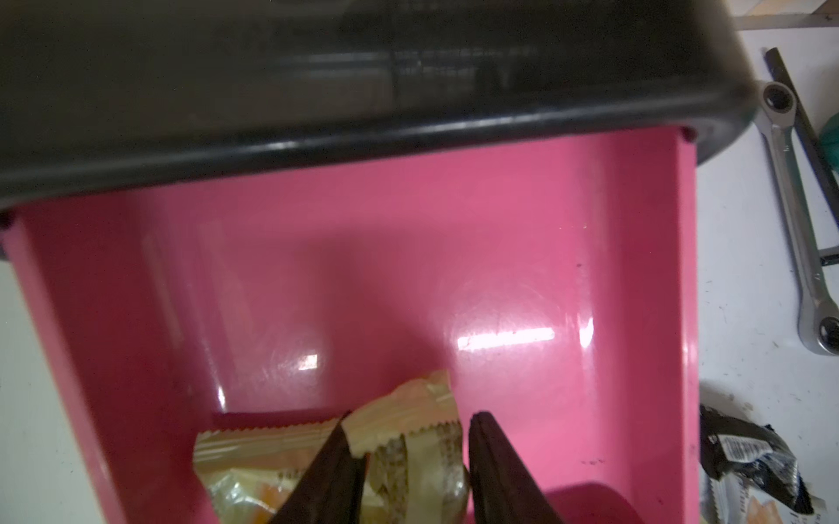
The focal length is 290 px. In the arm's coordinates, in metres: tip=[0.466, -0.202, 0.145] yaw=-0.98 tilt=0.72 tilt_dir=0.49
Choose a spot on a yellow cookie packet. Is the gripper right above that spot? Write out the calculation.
Yellow cookie packet: at (409, 405)
Where the gripper would land: (418, 425)
Offset right in the image ≈ -0.003 m
Offset up in the image ≈ 0.008 m
Image right, in the arm's axes = (cos(yaw), sin(yaw)) = (cos(-0.98), sin(-0.98)) = (0.557, -0.830)
Image up, in the arm's axes = (-sin(yaw), cos(yaw)) = (0.830, 0.557)
Move = offset right · image right + offset up · image up = -0.003 · (0.557, -0.830) + 0.008 · (0.830, 0.557) = (0.005, 0.007) m
New position = tip + move = (0.466, -0.202) + (0.005, 0.007) = (0.471, -0.195) m
Length of the move = √(0.005² + 0.007²) = 0.009 m
Lined up (within 0.02 m)? 0.009 < 0.02, so yes
